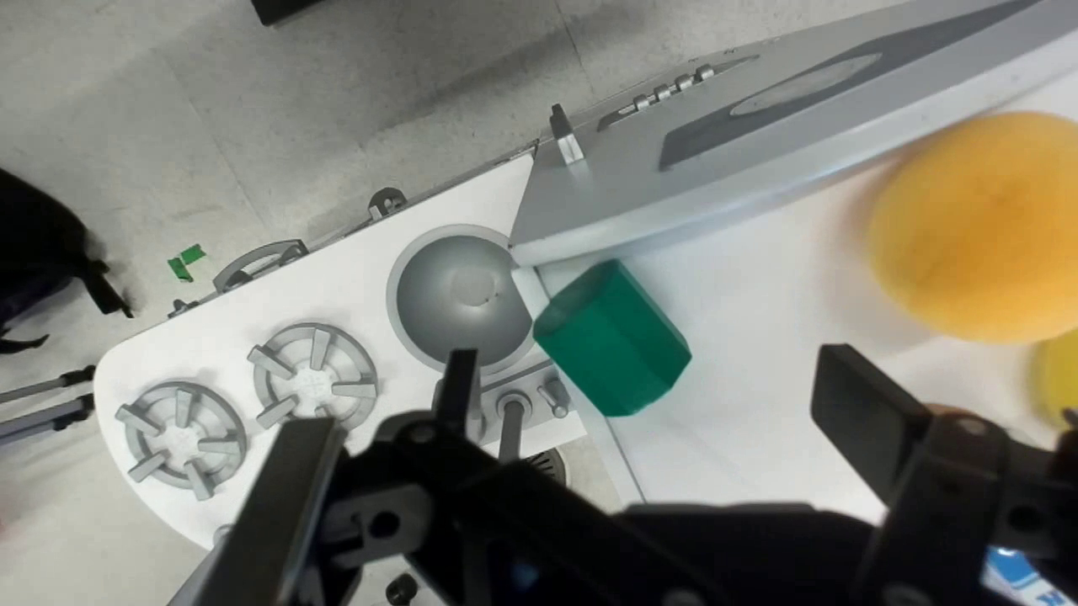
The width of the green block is 5.0 centimeters.
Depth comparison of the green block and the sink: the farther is the sink.
